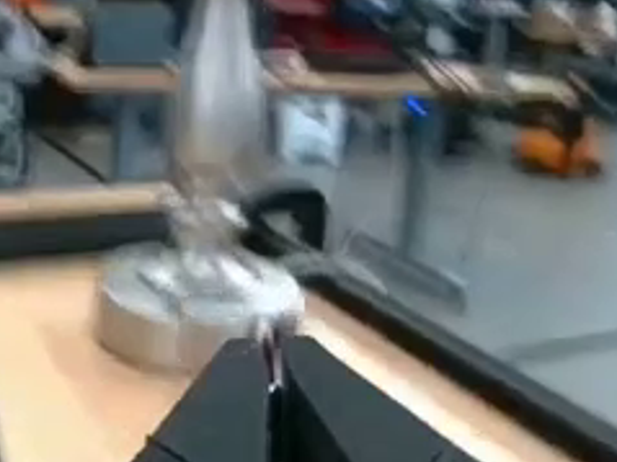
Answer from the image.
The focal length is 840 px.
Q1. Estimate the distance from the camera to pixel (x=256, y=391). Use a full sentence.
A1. The depth of pixel (x=256, y=391) is 3.3 inches.

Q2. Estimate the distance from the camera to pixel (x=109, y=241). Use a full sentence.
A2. The depth of pixel (x=109, y=241) is 24.6 inches.

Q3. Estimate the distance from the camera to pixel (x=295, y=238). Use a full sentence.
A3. The depth of pixel (x=295, y=238) is 28.3 inches.

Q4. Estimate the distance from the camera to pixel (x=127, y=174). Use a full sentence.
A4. The depth of pixel (x=127, y=174) is 105.3 inches.

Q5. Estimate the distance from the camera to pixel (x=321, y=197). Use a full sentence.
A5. The depth of pixel (x=321, y=197) is 28.7 inches.

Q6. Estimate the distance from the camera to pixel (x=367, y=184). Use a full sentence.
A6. The depth of pixel (x=367, y=184) is 168.6 inches.

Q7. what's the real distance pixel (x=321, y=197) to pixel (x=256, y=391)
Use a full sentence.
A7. Pixel (x=321, y=197) and pixel (x=256, y=391) are 25.4 inches apart.

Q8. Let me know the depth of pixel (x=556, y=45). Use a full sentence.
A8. The picture puts pixel (x=556, y=45) at a depth of 220.5 inches.

